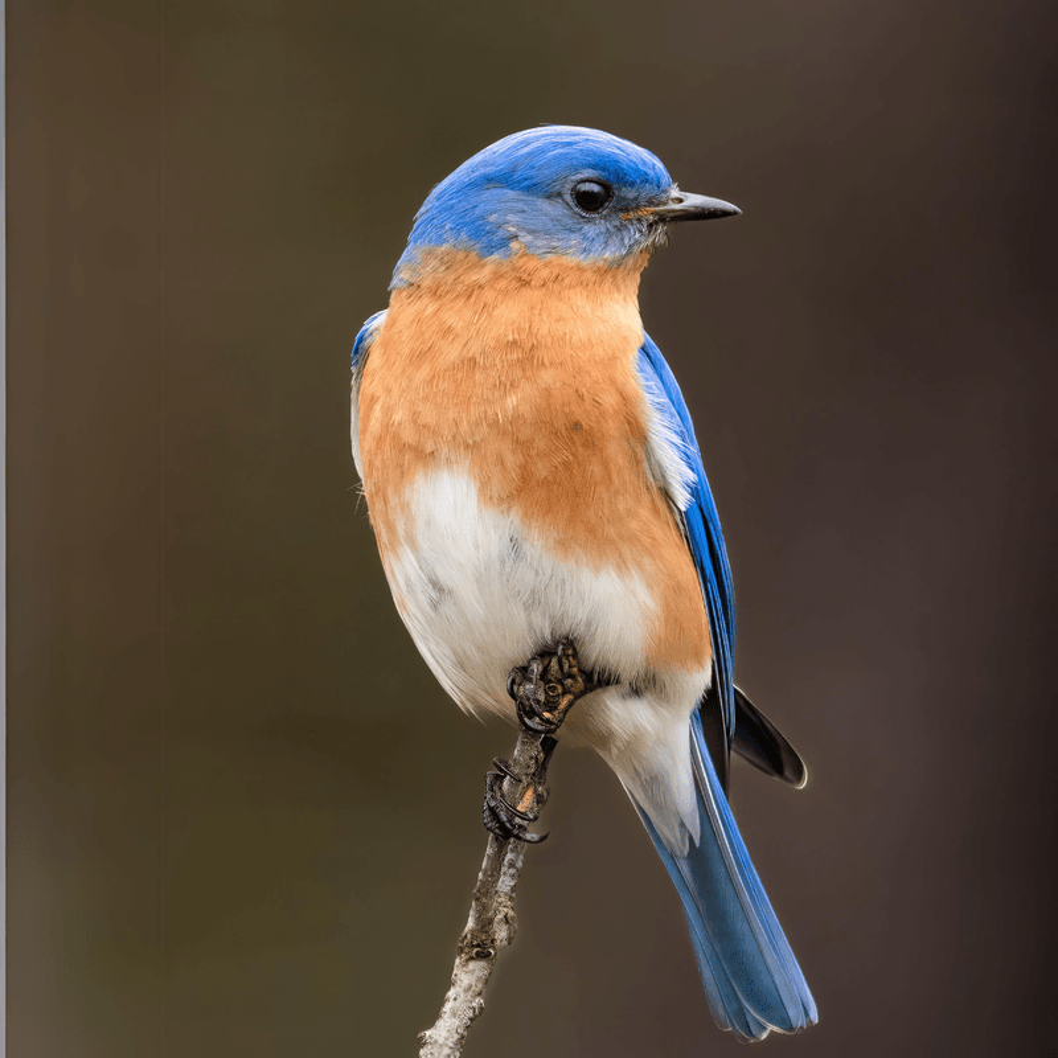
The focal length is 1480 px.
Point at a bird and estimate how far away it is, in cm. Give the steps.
Location: (575, 508)
Edges: (463, 164), (741, 1037)
Size in pixels = √((741 − 463)² + (1037 − 164)²) = 916 px
Actual size ≈ 14.8 cm
Distance from the camera = focal length × actual size / size in pixels = 1480 × 14.8 / 916 = 23.9 cm
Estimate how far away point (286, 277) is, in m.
0.284
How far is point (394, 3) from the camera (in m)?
0.274
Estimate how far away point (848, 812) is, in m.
0.271
